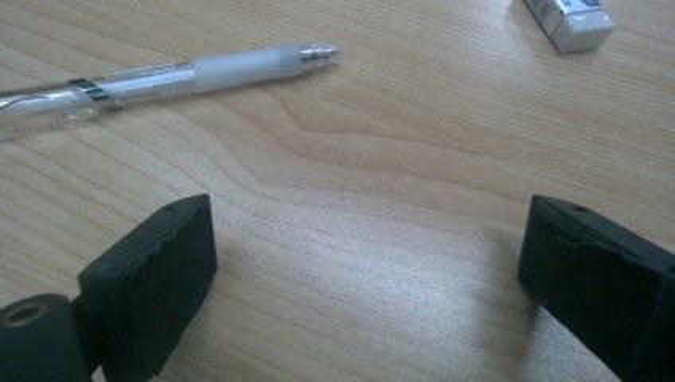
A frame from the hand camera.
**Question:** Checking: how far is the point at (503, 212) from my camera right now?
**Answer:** around 4.2 inches

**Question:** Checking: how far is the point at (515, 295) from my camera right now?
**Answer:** around 3.8 inches

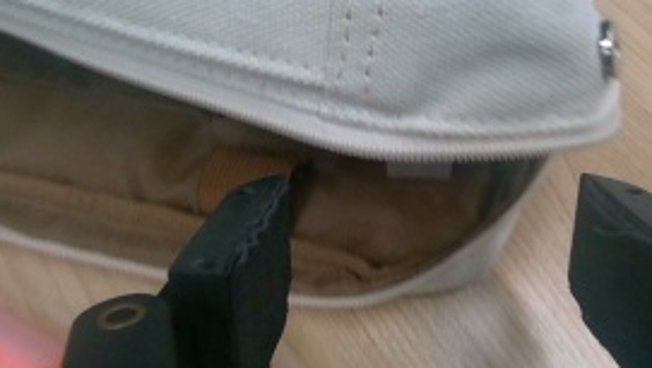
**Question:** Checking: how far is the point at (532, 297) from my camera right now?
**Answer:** around 5.4 inches

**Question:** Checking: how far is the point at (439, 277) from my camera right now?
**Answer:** around 5.2 inches

